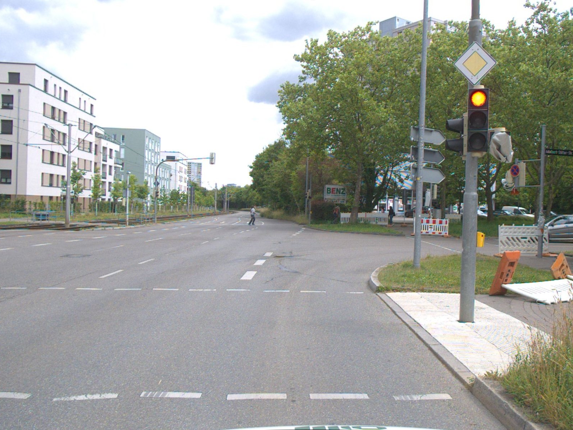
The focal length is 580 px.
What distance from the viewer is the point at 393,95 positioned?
48.9m

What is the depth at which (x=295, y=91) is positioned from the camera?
144ft

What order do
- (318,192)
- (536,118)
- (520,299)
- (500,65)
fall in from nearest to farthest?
(500,65), (520,299), (536,118), (318,192)

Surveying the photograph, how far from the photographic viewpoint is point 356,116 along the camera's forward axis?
46.5 meters

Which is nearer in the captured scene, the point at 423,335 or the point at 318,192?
the point at 423,335

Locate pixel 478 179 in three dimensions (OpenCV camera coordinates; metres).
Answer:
(18.14, -3.21, 53.96)

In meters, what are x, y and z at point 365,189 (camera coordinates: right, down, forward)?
(7.35, -2.29, 53.27)

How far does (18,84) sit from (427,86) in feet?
232

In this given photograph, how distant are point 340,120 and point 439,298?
38543 millimetres

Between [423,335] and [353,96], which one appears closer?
[423,335]

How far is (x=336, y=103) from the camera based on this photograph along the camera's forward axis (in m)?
41.5

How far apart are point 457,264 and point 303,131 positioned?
28.4 m

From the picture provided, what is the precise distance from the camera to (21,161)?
71329mm

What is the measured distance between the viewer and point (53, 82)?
257 ft

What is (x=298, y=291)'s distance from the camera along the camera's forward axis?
1099cm

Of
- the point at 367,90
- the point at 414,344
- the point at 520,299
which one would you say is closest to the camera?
the point at 414,344

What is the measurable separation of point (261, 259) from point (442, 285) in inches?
274

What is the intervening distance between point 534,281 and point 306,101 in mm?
34938

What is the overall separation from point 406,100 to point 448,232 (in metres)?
10.8

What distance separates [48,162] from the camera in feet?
255

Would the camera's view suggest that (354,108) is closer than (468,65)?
No

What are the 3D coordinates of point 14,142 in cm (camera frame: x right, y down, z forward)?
(-3292, -838, 7139)

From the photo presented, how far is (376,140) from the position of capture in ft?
132
